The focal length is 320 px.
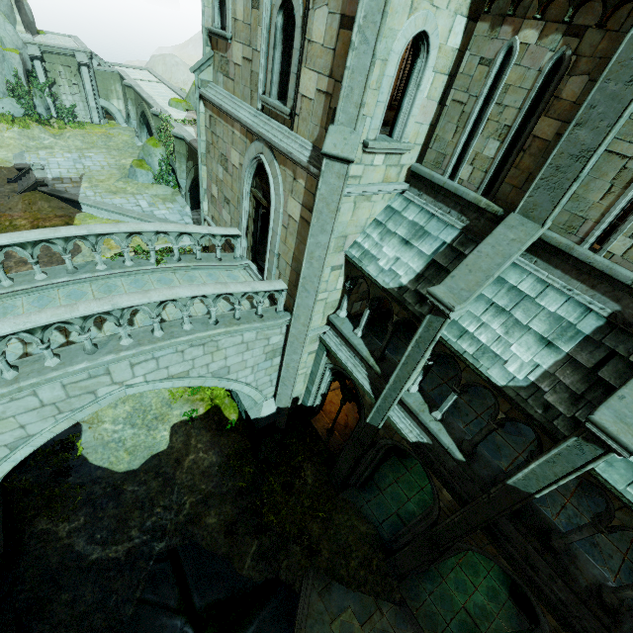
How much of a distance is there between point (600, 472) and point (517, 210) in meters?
4.75

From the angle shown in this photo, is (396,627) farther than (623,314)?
Yes

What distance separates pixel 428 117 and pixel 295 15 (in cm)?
357

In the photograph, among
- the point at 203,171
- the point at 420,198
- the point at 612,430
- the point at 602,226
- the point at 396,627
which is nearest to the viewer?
the point at 612,430

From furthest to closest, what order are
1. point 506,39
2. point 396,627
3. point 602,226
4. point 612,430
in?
point 396,627 → point 506,39 → point 602,226 → point 612,430

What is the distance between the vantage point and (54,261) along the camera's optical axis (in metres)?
18.7

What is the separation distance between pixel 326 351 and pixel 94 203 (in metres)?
20.9

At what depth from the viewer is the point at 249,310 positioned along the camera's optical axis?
9273 millimetres

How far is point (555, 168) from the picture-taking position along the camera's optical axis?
556 cm

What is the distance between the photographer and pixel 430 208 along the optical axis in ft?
25.9

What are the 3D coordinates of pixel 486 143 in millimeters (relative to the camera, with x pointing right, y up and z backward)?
(3528, 3589, -6582)

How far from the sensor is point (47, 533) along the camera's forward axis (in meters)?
9.44

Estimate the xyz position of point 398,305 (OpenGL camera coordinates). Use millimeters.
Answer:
(2069, 288, -8023)

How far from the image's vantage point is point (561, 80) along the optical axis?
17.7ft

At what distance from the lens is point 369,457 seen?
431 inches

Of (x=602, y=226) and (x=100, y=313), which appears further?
(x=100, y=313)

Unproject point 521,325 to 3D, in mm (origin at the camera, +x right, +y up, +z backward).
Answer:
(4002, -183, -6172)

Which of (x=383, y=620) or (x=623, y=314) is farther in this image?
(x=383, y=620)

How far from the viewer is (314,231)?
293 inches

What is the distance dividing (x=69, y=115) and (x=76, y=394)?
125 feet

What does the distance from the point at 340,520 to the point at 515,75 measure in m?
13.3

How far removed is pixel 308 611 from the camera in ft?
31.7

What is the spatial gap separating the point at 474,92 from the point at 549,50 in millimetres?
1325
